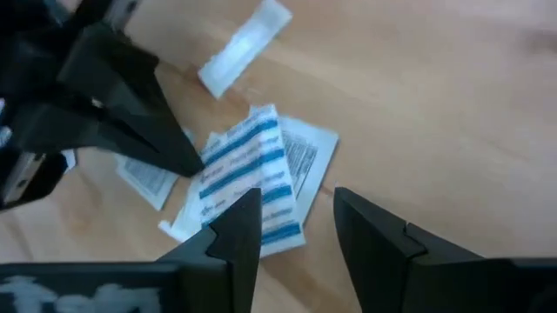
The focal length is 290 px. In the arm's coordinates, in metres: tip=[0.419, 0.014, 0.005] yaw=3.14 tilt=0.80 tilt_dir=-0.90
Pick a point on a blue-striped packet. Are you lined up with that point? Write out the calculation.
Blue-striped packet: pixel (248, 174)
Where the gripper would land if it went straight down: (314, 205)
Gap right in the picture: about -0.034 m
Gap up in the picture: about 0.016 m
Picture right, in the arm's axes = (cos(yaw), sin(yaw)) = (cos(3.14), sin(3.14)) = (-1.000, 0.002)
Picture up, in the arm's axes = (-sin(yaw), cos(yaw)) = (-0.002, -1.000)
Move = gap right * picture right + gap up * picture up = -0.034 * (-1.000, 0.002) + 0.016 * (-0.002, -1.000) = (0.034, -0.016) m
New position = tip + move = (0.419, 0.014) + (0.034, -0.016) = (0.453, -0.002) m
Distance to move = sqrt(0.034^2 + (-0.016)^2) = 0.038 m
Lined up (within 0.02 m)? 0.038 >= 0.02, so no
